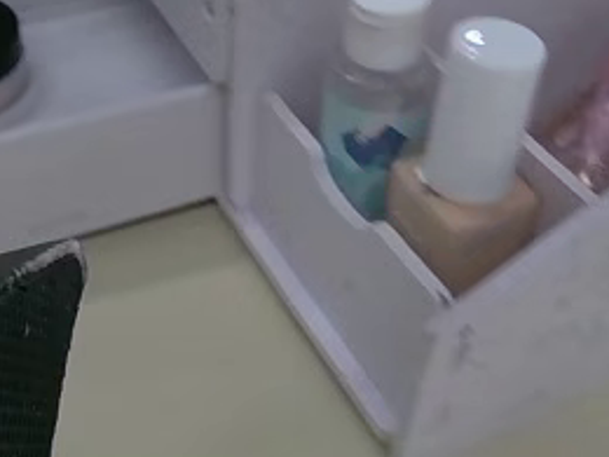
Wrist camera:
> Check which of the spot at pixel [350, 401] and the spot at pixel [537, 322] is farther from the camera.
The spot at pixel [350, 401].
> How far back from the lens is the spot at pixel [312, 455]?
Roughly 26.7cm.
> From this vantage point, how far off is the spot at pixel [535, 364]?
Roughly 25.4cm.
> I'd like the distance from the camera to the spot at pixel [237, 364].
Roughly 28.8cm.
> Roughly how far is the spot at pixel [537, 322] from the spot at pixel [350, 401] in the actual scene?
Roughly 6.9cm.
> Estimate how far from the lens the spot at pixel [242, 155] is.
Roughly 29.9cm.
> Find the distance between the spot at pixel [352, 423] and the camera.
Roughly 27.5cm.
